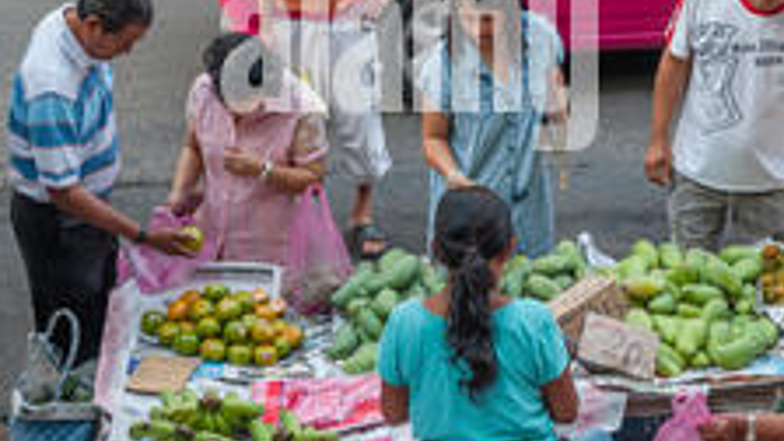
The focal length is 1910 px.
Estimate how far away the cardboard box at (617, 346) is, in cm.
514.8
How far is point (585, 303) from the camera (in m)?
5.34
